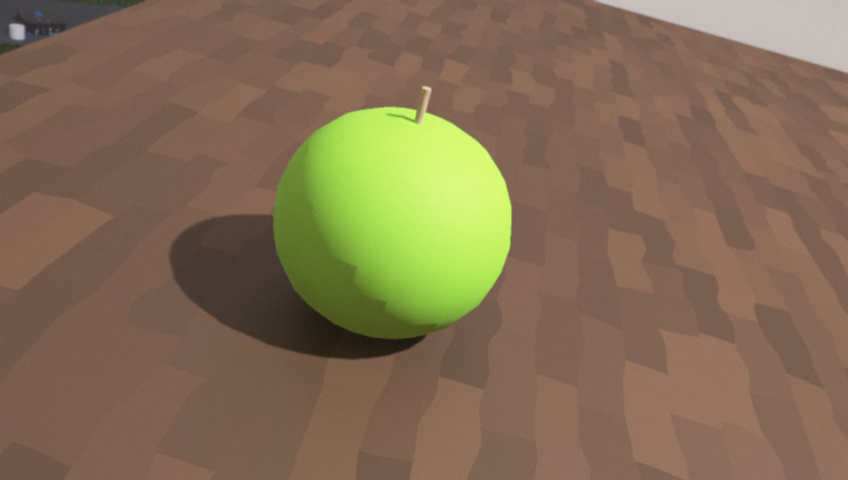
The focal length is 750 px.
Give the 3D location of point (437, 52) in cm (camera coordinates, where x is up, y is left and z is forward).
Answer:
(12.7, -0.9, 51.1)

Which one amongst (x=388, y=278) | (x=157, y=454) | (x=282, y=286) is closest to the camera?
(x=157, y=454)

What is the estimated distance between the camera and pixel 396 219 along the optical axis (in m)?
0.190

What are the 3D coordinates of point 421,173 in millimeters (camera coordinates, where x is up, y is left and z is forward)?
(17, 1, 194)

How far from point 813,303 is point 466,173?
7.86 inches

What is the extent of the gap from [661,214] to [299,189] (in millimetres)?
220

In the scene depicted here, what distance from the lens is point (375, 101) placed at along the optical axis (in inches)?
15.83

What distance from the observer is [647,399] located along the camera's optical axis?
234 mm

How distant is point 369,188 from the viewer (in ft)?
0.628

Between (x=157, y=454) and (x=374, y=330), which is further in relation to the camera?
(x=374, y=330)

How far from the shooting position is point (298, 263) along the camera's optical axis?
20.2 cm

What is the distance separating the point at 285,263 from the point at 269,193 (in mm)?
85

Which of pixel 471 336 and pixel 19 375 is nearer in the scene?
pixel 19 375

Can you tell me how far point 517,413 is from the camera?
0.214 meters

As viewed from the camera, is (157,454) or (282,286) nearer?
(157,454)

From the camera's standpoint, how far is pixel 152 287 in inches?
8.80

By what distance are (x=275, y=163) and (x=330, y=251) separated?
12.9 cm

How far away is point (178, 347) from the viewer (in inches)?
8.04

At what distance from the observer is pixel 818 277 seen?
0.343 metres

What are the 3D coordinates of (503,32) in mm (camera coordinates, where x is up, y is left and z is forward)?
(167, -64, 606)

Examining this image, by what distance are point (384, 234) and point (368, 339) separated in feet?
0.160

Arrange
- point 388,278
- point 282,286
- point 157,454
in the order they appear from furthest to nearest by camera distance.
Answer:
point 282,286, point 388,278, point 157,454

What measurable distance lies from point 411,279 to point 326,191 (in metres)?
0.032
